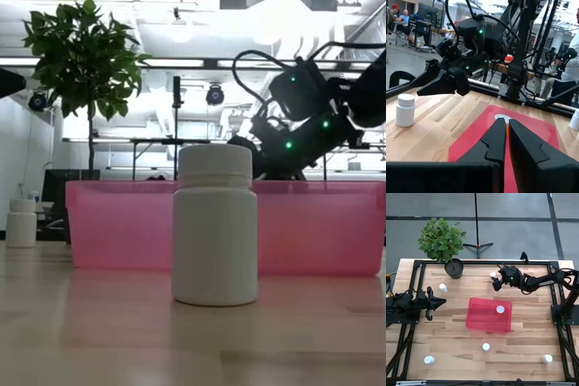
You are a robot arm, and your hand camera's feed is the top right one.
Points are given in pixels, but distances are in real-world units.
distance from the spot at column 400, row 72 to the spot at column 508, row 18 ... 42.7 cm.
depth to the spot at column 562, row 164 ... 5.5 cm.
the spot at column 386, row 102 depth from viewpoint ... 51.4 cm.
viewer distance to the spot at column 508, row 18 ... 51.6 cm.
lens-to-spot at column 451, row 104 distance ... 59.3 cm.
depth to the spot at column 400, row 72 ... 65.3 cm.
